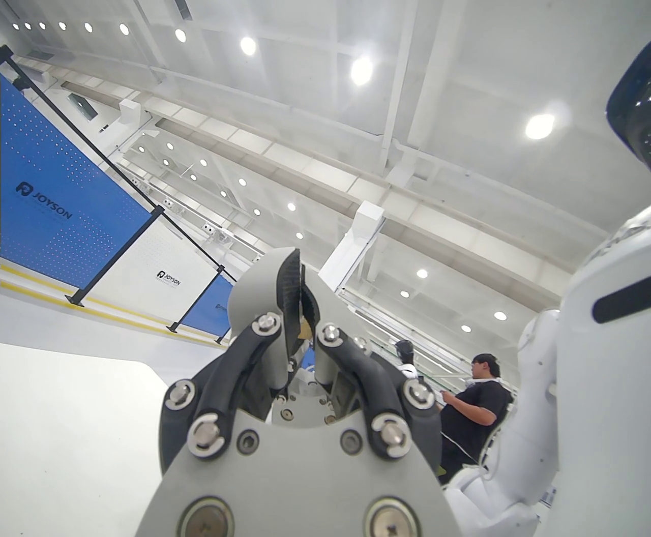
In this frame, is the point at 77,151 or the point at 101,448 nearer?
the point at 101,448

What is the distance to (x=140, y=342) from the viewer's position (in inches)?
90.17

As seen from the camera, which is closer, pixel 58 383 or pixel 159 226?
pixel 58 383

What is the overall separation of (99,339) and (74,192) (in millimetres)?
1113

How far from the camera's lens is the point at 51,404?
0.341 metres

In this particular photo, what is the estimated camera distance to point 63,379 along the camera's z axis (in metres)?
0.408

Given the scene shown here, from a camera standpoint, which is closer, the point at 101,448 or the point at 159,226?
the point at 101,448

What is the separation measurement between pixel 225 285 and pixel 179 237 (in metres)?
1.300

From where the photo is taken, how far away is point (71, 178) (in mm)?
1604

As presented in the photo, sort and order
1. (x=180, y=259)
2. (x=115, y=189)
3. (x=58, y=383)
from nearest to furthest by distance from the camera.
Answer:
(x=58, y=383)
(x=115, y=189)
(x=180, y=259)

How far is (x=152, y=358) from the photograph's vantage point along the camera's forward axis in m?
2.208

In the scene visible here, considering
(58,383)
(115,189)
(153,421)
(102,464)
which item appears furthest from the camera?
(115,189)

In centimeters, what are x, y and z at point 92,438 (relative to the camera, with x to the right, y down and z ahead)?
(-33.4, 25.9, 34.6)

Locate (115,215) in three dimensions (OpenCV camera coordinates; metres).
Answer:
(-1.634, -0.471, 1.989)

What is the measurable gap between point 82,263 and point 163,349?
114.9 cm

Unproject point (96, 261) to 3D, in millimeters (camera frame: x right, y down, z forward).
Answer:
(-1844, -90, 2033)

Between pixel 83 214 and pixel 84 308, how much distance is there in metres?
0.832

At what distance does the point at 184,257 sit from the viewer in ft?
9.413

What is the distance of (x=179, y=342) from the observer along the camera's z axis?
3055 millimetres

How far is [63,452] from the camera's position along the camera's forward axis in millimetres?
289

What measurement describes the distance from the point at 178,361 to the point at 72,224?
1608 millimetres

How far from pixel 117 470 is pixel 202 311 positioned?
11.815 feet

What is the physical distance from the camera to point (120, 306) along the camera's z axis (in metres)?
2.452
